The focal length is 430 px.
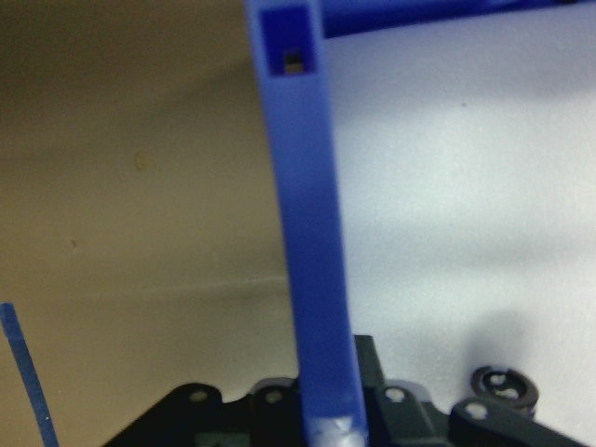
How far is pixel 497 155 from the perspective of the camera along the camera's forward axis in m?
0.20

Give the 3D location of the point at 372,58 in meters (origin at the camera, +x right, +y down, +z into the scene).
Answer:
(0.031, -0.071, 0.185)

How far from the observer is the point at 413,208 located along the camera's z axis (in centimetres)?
21.2

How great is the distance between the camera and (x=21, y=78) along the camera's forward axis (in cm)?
19.7

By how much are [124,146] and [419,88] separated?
13.8 centimetres

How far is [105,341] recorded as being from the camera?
0.748ft

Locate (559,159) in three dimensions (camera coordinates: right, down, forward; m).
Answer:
(0.122, -0.030, 0.203)

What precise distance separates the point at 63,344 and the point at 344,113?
18.9 centimetres

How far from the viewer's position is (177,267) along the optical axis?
21.6cm

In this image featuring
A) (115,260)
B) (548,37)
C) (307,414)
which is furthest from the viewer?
(115,260)

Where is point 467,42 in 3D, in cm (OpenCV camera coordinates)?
(7.1, -7.7, 18.3)

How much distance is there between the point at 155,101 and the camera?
19.7 cm

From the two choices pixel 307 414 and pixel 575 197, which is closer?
pixel 307 414

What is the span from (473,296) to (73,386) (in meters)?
0.22

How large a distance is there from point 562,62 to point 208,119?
0.519 feet

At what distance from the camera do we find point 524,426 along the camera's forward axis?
0.334ft

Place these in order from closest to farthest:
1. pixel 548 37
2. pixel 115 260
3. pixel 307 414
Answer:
pixel 307 414, pixel 548 37, pixel 115 260

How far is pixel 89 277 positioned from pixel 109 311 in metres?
0.02

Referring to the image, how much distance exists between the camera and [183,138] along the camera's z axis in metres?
0.20

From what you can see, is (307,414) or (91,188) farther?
(91,188)

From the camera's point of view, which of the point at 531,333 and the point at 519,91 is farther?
the point at 531,333

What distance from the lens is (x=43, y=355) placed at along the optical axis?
231mm

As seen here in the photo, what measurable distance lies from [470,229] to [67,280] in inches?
8.09
